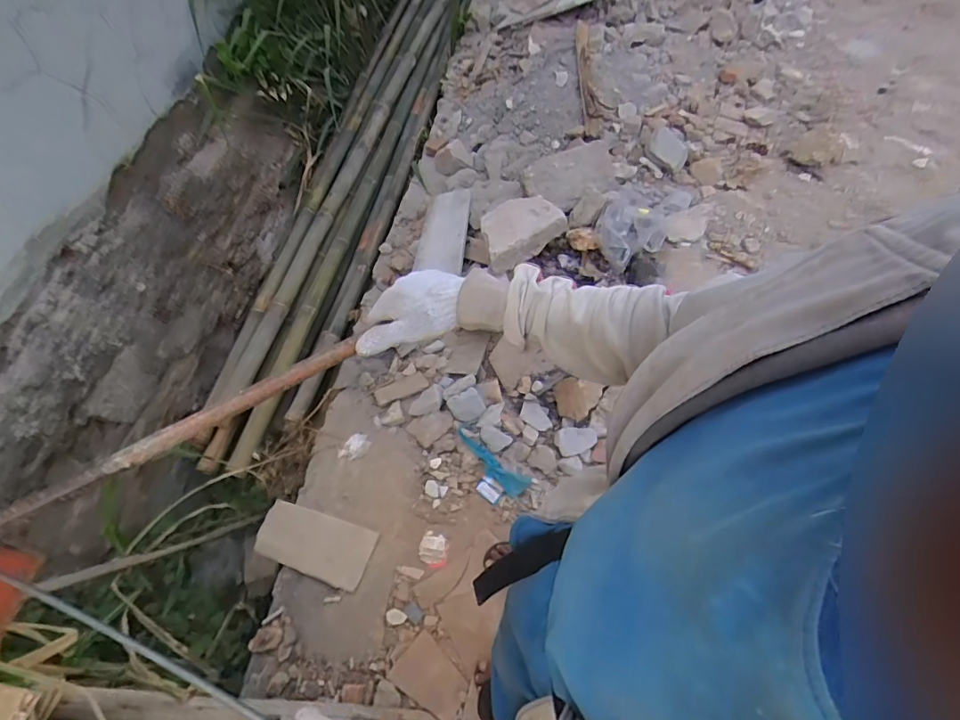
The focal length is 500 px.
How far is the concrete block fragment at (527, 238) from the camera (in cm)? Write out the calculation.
Endpoints: (488, 255), (564, 214)
True size ≈ 29.1 cm
Size in pixels = √((564 − 488)² + (255 − 214)²) = 86 px
Depth = focal length × true size / size in pixels = 500 × 29.1 / 86 = 169.2 cm
